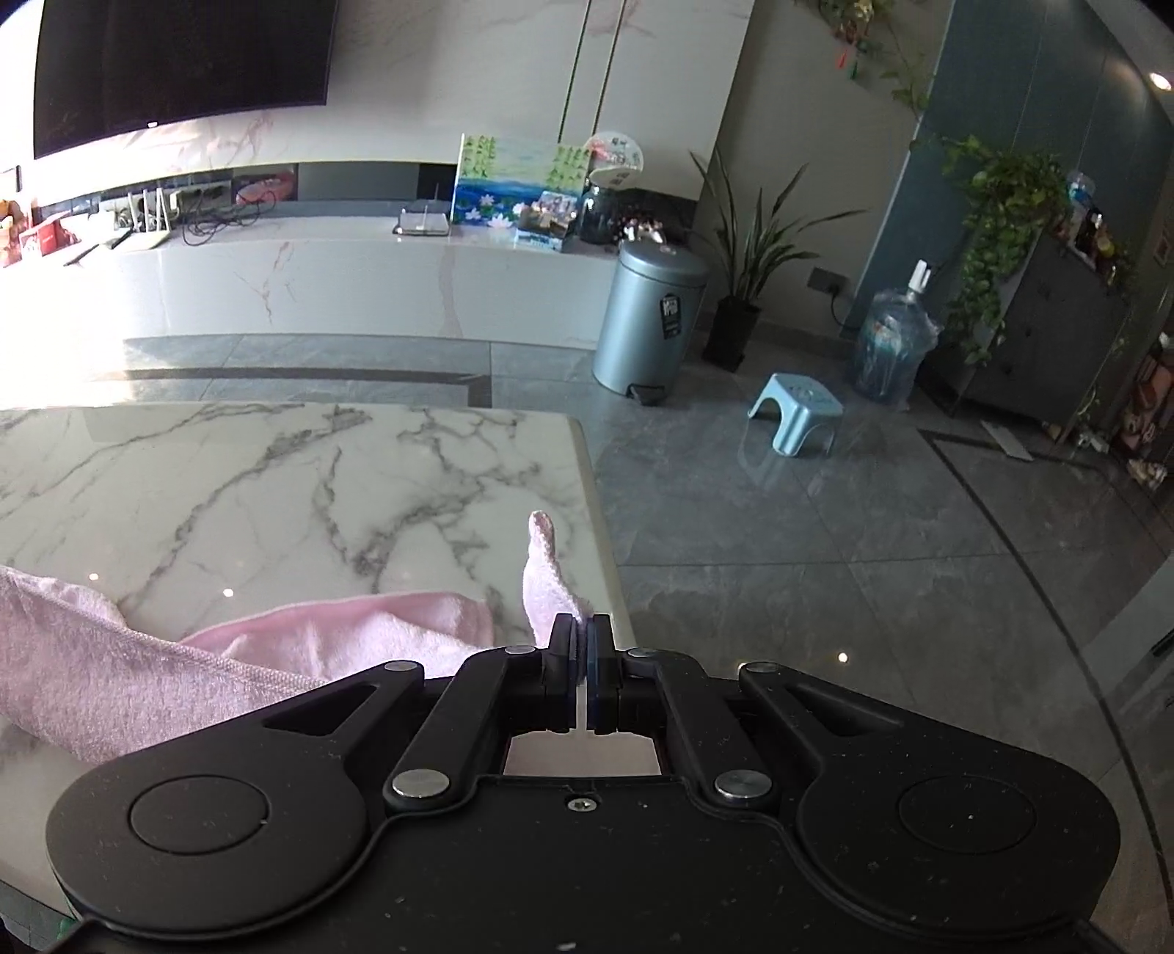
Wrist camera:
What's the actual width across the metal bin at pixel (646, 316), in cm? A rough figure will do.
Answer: It's about 25 cm across.
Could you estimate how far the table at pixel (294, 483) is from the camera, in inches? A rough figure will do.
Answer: Depth: 20 in.
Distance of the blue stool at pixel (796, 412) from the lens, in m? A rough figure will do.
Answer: Maybe 1.43 m.
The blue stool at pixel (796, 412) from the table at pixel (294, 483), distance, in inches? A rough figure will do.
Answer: Best guess: 51 in.
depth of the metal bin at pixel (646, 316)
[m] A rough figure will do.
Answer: It's 1.38 m away.
